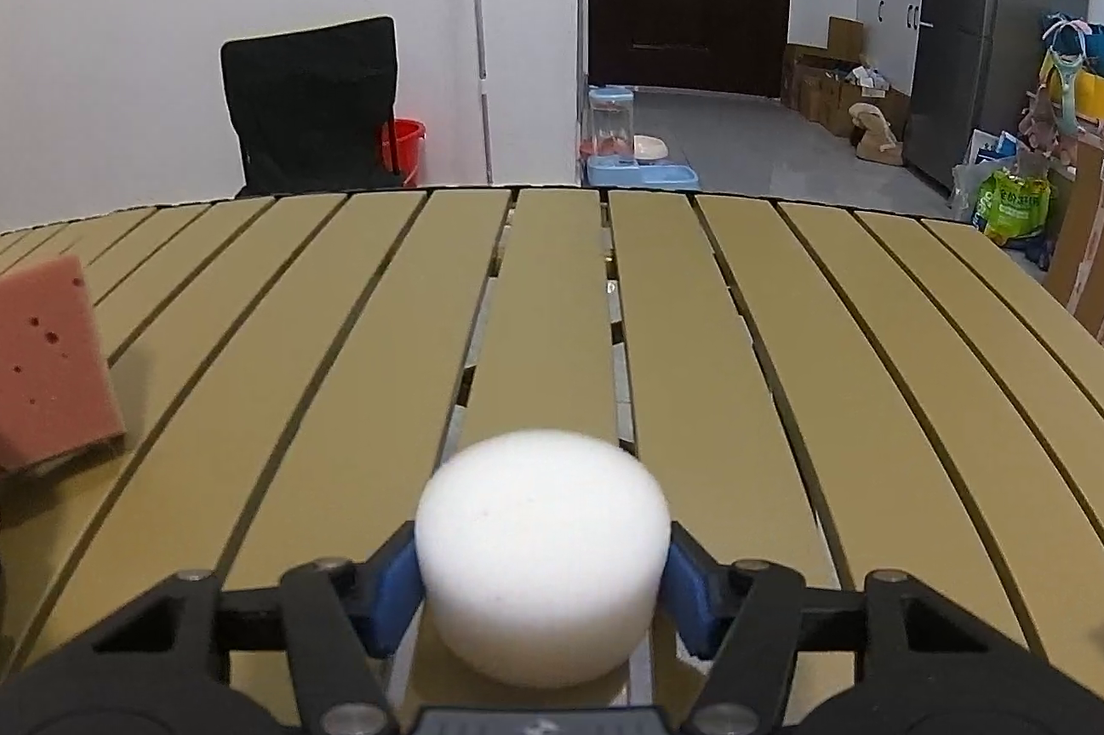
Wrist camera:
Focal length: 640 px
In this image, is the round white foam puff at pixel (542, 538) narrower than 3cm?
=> No
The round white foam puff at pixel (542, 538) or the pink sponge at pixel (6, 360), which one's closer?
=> The round white foam puff
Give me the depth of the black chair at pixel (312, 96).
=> 102.6cm
